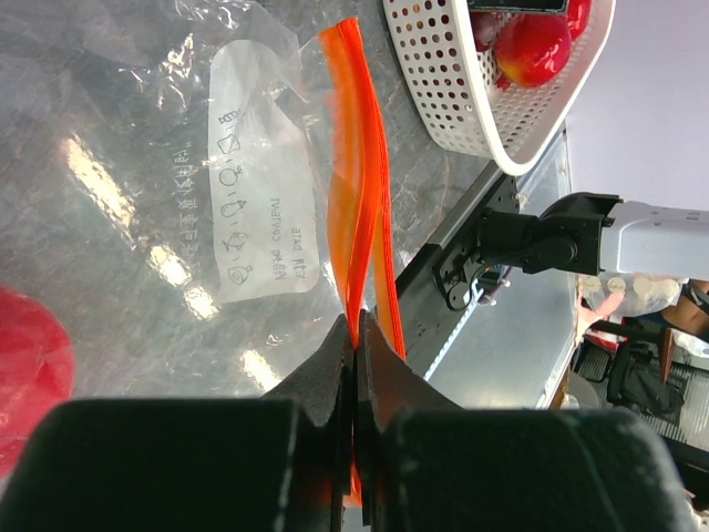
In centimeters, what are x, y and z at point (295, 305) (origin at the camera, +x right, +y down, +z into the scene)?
(-5.1, 2.9, 33.7)

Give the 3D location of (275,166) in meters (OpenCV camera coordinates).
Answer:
(-0.059, -0.070, 0.301)

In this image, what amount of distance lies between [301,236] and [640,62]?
0.549 meters

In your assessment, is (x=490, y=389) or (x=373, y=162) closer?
(x=373, y=162)

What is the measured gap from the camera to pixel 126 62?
0.729ft

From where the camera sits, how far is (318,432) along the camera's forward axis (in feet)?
0.136

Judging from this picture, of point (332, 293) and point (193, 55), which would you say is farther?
point (332, 293)

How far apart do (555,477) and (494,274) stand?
0.583m

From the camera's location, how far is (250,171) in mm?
288

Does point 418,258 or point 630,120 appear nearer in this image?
point 418,258

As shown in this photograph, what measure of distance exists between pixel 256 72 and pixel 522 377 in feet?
2.201

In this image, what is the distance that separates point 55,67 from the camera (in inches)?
7.91

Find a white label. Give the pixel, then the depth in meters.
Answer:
(260, 212), 0.299 meters

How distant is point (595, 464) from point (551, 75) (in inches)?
20.32

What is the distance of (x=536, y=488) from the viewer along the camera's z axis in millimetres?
30

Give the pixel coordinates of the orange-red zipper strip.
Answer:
[357,166]

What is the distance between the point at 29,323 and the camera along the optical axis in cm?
20.1

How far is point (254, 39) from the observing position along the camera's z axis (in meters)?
0.272

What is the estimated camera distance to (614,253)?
1.343 ft
